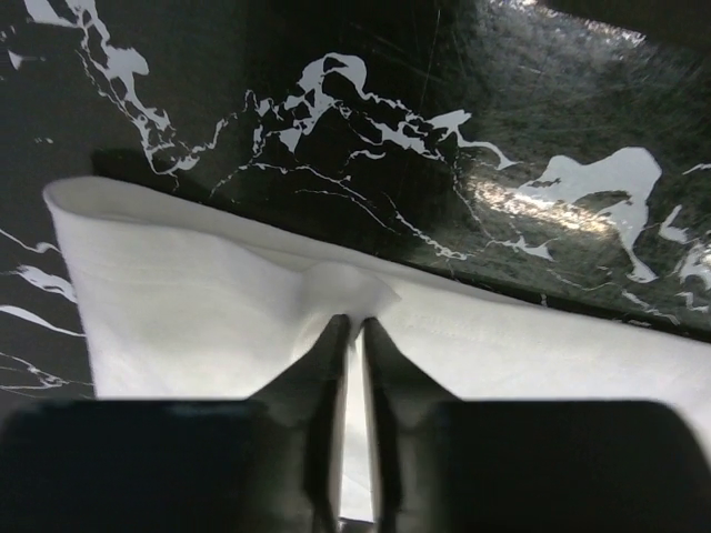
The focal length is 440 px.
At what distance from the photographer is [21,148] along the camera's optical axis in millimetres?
131

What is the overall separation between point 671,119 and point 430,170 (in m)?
0.060

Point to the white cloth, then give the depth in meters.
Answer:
(188, 300), 0.146 meters

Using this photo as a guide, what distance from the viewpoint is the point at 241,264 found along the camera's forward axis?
0.137 meters

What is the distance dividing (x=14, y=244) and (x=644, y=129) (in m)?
0.205

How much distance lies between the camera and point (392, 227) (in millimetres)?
135

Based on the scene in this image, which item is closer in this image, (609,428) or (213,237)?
(609,428)

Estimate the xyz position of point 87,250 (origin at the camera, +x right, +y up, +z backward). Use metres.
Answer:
(-0.082, 0.006, -0.130)

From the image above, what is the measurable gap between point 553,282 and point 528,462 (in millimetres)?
122

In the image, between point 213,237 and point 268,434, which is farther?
point 213,237

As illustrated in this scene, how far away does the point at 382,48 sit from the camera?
10.4cm

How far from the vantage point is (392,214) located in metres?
0.132

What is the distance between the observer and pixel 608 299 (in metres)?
0.144

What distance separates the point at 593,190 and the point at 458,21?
5.9cm

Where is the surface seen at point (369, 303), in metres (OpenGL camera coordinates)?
(0.003, -0.011, -0.148)

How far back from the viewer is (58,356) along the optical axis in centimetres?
19.8

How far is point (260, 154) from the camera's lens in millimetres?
124

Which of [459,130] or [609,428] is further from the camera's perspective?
[459,130]
